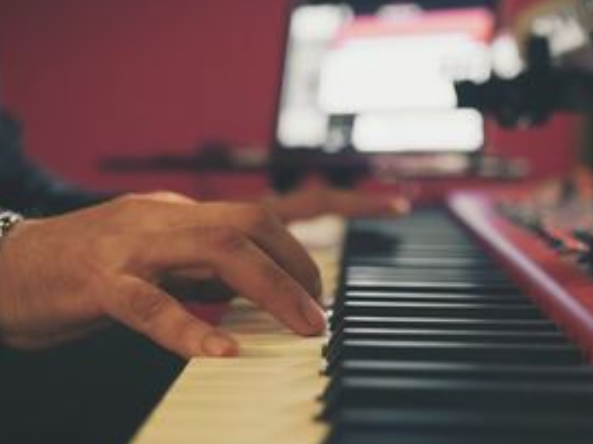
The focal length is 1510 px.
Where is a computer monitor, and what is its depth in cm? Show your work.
Pixel: (386, 71)
Edges: (276, 112), (497, 27)
Size in the image = sqrt((497 - 276)^2 + (112 - 27)^2) = 237 px
Real size: about 31.0 cm
Depth = focal length * real size / size in the image = 1510 * 31.0 / 237 = 197.5 cm
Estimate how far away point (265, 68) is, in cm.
271.9
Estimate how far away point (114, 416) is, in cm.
109.0
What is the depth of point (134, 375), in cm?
110.8
